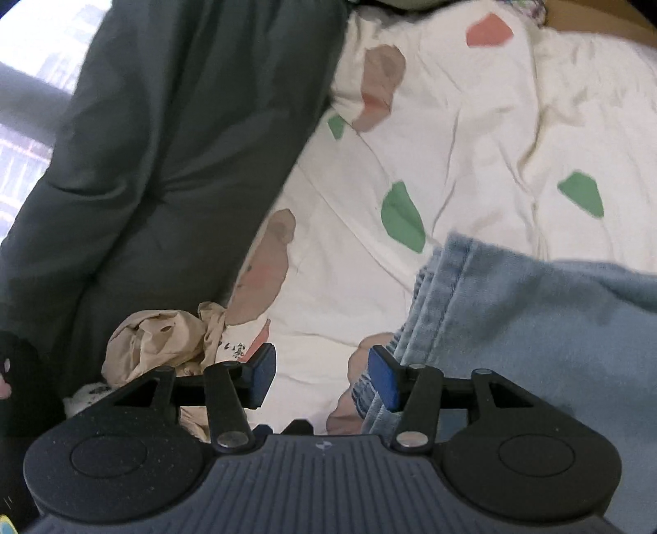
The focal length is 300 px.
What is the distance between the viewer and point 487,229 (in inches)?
9.95

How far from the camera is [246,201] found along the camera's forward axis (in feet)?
1.542

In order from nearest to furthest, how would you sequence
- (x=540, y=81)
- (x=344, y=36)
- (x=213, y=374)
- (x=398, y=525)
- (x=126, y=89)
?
(x=398, y=525) → (x=213, y=374) → (x=540, y=81) → (x=126, y=89) → (x=344, y=36)

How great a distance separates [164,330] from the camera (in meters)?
0.415

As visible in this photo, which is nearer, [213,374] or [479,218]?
[213,374]

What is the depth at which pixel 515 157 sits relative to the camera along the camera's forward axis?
0.810ft

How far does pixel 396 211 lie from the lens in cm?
32.5

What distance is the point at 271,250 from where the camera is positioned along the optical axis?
1.545 ft

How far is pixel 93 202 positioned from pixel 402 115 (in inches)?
18.26

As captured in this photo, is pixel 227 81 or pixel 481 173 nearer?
pixel 481 173

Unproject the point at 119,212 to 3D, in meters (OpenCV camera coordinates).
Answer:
(-0.314, -0.099, 0.384)

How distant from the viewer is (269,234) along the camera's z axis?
487 mm

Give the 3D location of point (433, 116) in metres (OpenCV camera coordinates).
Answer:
(0.131, -0.194, 0.316)

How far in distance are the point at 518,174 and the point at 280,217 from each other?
1.155 ft

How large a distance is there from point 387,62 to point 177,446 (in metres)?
0.473

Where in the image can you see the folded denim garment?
(534, 321)

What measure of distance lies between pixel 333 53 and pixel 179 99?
0.250m

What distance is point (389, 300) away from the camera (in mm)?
302
